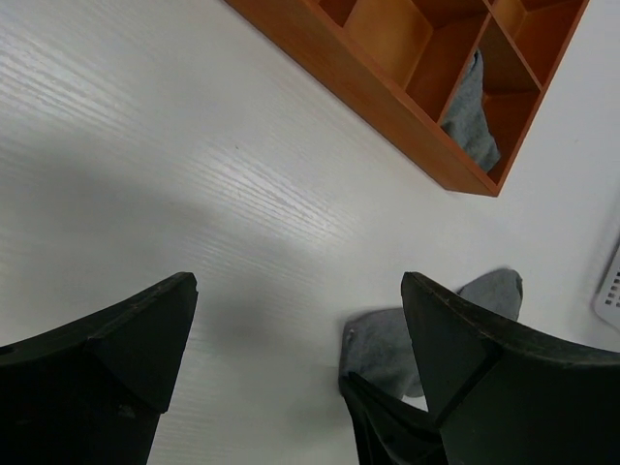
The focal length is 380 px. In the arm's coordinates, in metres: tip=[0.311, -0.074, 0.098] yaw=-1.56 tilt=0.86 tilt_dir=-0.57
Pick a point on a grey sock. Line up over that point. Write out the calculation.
Grey sock: at (378, 353)
Spot straight below the gripper: (220, 240)
Offset right in the picture ≈ 0.129 m
Offset up in the picture ≈ -0.112 m
Picture right, in the arm's axes = (cos(yaw), sin(yaw)) = (cos(-1.56), sin(-1.56)) = (0.011, -1.000)
Picture up, in the arm's axes = (-sin(yaw), cos(yaw)) = (1.000, 0.011)
Move = offset right × picture right + offset up × picture up = 0.129 × (0.011, -1.000) + (-0.112) × (1.000, 0.011) = (-0.111, -0.130) m
Target = tip + move = (0.311, -0.074) + (-0.111, -0.130) = (0.200, -0.204) m
Length of the move = √((-0.111)² + (-0.130)²) = 0.171 m
Already lined up (within 0.02 m)? 0.171 ≥ 0.02, so no
